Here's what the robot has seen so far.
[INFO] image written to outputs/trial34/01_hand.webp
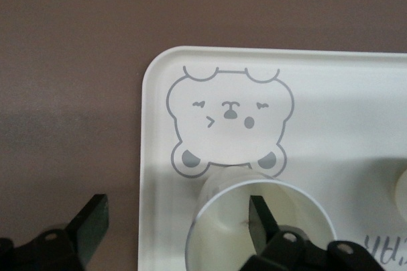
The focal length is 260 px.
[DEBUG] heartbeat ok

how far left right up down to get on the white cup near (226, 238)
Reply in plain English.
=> The gripper is lined up with the white cup near (226, 238) once it moves 3.5 cm to the right and 4.0 cm down.
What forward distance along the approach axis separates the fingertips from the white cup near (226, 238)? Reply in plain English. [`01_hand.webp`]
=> Along the tool axis, the white cup near (226, 238) sits beyond the tool tip by 3.6 cm.
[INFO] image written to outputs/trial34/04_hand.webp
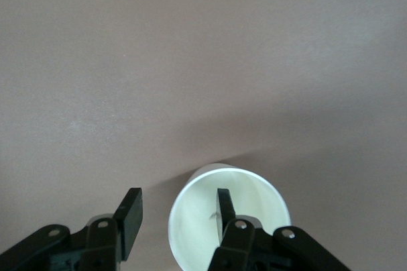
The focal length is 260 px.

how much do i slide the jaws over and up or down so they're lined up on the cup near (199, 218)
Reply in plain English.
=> For a straight-on approach to the cup near (199, 218), shift the end effector 1.5 cm to the right and 4.0 cm down.
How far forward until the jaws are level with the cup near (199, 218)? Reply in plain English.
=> The approach depth from the fingertips to the cup near (199, 218) is about 6.8 cm.
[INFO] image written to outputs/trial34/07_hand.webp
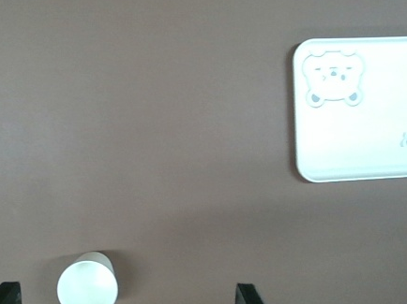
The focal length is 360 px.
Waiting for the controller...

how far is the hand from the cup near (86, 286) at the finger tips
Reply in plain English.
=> Distance from the fingertips to the cup near (86, 286): 33.1 cm.
